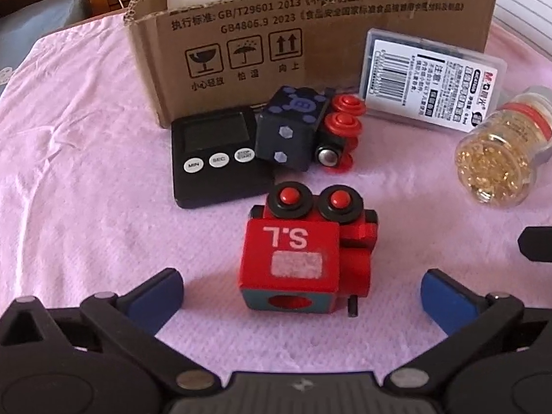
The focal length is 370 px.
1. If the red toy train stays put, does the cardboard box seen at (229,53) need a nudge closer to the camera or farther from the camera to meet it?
closer
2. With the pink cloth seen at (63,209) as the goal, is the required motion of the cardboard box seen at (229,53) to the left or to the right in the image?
left
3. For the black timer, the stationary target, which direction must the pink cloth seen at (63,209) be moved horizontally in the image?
right
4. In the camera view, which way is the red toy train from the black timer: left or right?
right
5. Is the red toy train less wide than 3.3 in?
Yes
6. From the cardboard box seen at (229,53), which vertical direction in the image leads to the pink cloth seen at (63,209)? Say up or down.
down
